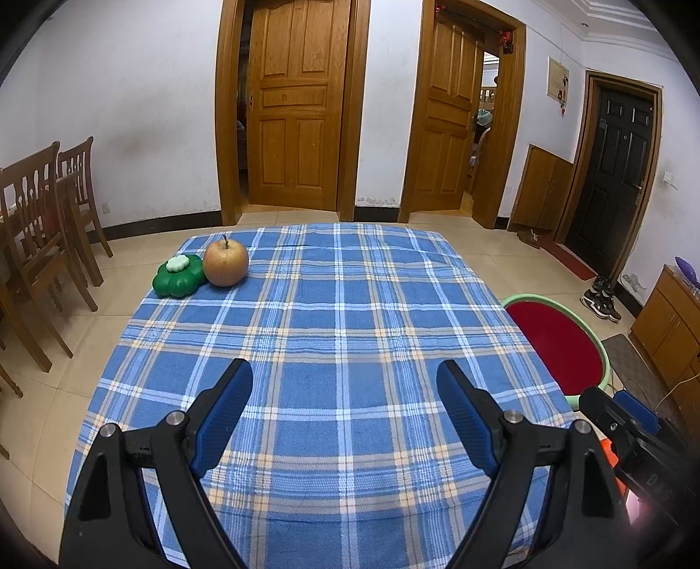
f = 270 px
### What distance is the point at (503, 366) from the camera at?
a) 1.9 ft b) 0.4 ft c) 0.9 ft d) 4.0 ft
c

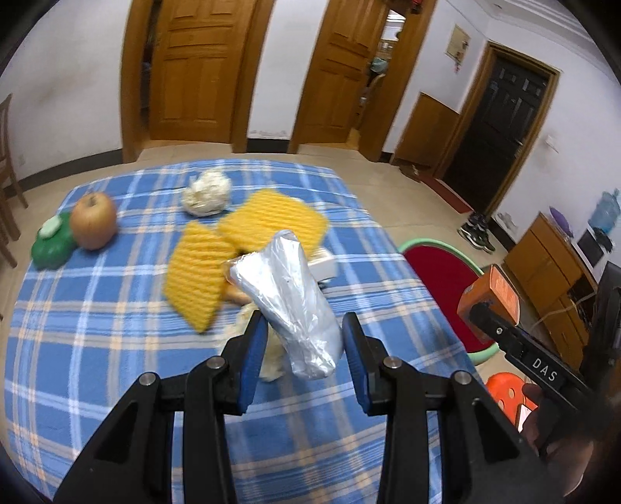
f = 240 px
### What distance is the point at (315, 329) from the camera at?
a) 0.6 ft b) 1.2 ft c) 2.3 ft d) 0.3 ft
d

